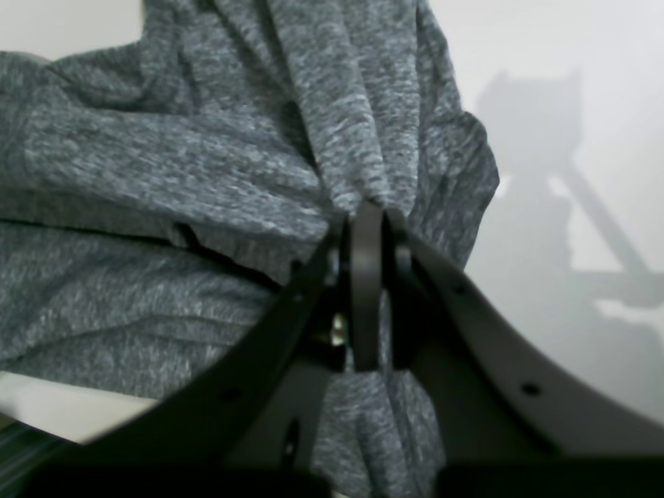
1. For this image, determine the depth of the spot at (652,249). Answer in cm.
16.4 centimetres
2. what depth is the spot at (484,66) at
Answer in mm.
179 millimetres
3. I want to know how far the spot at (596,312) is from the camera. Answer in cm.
16.9 centimetres
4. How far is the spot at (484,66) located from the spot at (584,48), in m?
0.048 metres
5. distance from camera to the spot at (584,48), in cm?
16.9 centimetres
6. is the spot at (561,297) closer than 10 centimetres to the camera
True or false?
false
